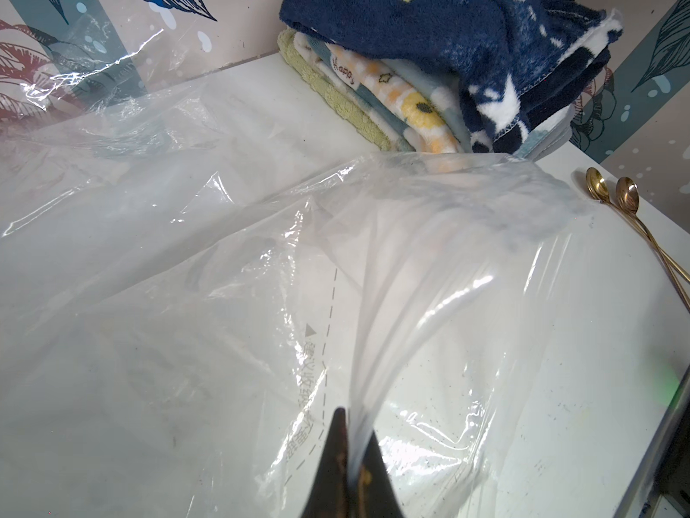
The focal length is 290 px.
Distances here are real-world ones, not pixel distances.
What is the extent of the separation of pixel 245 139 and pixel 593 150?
0.620 meters

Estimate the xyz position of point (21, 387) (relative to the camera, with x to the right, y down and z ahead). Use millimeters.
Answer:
(-274, 102, 249)

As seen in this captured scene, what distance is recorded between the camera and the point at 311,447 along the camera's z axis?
253mm

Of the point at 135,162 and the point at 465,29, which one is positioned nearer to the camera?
the point at 465,29

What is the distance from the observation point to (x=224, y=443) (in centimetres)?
24.8

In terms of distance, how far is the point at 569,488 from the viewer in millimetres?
267

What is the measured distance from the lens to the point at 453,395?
0.287m

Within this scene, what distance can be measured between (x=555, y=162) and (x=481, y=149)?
26.2 centimetres

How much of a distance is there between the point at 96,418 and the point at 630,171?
2.652 ft

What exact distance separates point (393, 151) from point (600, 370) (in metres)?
0.341

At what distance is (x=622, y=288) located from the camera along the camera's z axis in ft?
1.215

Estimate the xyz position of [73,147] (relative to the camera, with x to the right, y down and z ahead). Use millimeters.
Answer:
(-335, -129, 358)

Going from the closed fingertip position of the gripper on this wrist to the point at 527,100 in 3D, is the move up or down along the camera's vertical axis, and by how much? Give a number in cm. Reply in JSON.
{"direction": "up", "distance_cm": 19.0}

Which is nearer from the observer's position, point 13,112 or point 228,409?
point 228,409

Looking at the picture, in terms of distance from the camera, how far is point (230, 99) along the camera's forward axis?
1.398 feet

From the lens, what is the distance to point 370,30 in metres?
0.298

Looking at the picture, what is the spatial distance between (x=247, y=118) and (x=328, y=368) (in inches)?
13.32

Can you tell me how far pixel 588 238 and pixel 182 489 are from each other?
0.528 meters

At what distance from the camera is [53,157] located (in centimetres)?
34.9

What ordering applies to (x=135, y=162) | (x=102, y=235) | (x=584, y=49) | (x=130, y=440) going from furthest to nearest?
1. (x=135, y=162)
2. (x=102, y=235)
3. (x=584, y=49)
4. (x=130, y=440)

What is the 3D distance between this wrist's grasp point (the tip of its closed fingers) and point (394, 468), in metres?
0.205

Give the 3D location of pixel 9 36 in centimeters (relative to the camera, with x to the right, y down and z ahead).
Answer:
(-38.9, -24.1, 33.4)

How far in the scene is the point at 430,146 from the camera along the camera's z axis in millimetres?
322

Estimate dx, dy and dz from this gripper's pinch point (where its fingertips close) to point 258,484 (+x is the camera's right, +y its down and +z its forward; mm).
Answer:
(-71, 122, 143)

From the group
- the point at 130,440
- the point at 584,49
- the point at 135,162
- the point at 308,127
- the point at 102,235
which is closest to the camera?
the point at 130,440

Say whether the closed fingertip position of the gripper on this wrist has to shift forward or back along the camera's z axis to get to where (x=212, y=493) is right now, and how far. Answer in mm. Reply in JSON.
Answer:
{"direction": "forward", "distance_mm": 138}

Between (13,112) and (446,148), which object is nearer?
(446,148)
